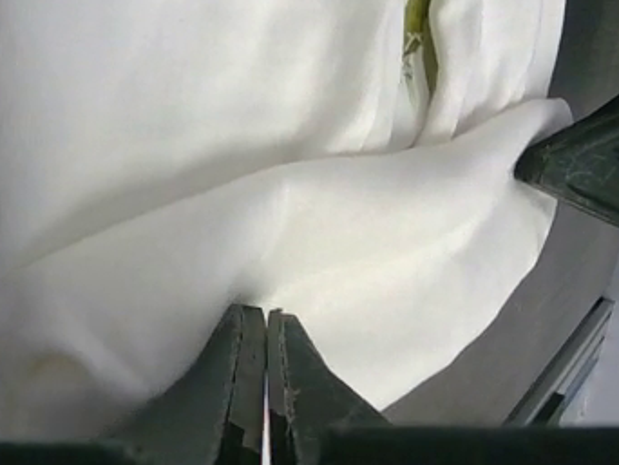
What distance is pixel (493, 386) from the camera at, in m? 0.43 m
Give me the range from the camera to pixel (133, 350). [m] 0.12 m
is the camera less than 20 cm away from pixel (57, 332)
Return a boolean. true
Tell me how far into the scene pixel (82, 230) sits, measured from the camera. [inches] 5 in
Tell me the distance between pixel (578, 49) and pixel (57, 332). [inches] 13 in
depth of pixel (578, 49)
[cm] 37 cm
